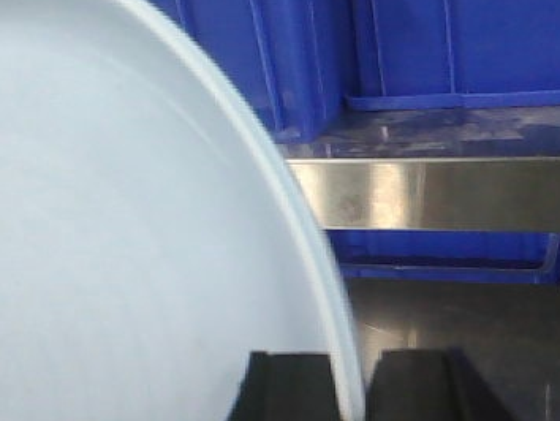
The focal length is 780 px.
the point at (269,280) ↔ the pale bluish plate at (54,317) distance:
4.9cm
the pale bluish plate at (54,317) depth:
16.0cm
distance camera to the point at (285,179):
12.3cm
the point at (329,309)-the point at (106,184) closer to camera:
the point at (329,309)
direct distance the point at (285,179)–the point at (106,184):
4.5cm
